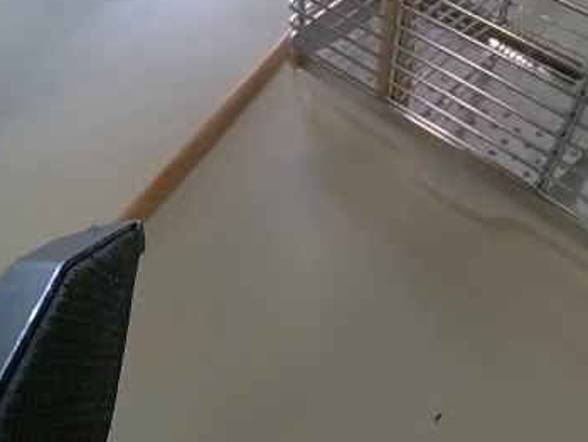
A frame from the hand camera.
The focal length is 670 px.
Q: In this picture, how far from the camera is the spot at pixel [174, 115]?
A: 32.5 centimetres
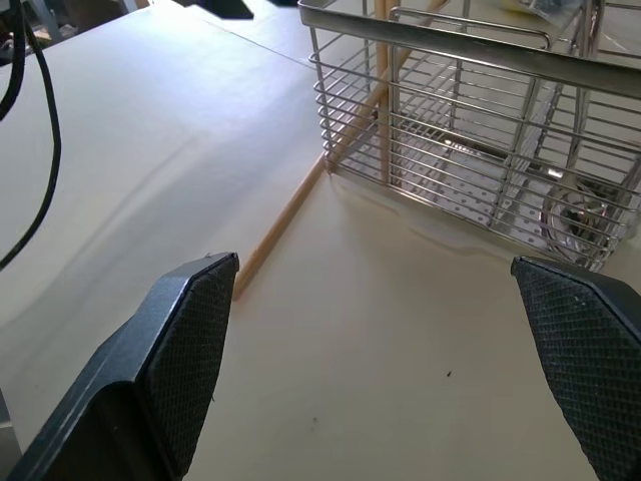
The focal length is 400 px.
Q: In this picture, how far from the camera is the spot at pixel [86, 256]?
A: 31.5 centimetres
